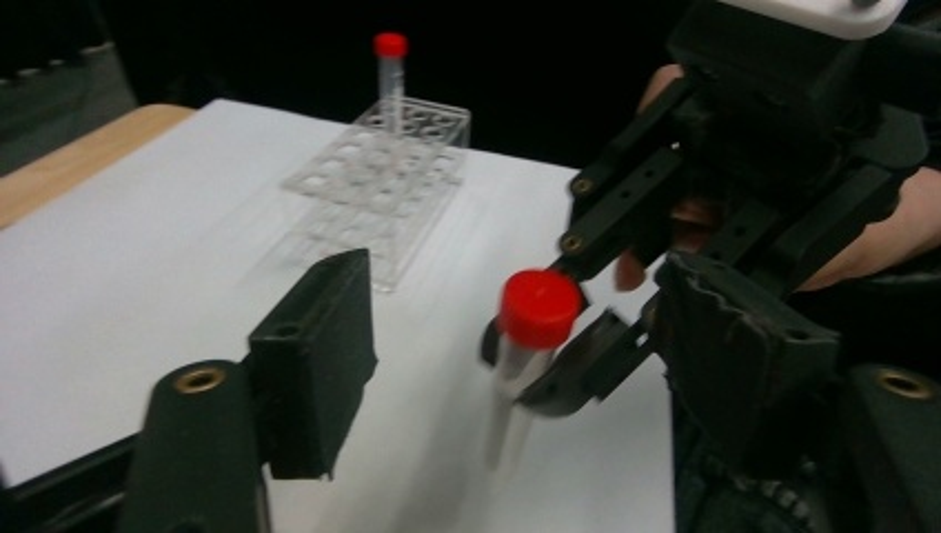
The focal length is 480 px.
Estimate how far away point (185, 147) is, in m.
0.473
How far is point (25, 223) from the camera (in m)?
0.376
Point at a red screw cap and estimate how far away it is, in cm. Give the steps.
Position in the image: (540, 305)
Edge pixels: (500, 308), (580, 308)
Size in pixels = 580 - 500 = 80 px
Real size: about 2.1 cm
Distance = focal length * real size / size in pixels = 480 * 2.1 / 80 = 12.6 cm
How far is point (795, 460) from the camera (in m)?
0.068
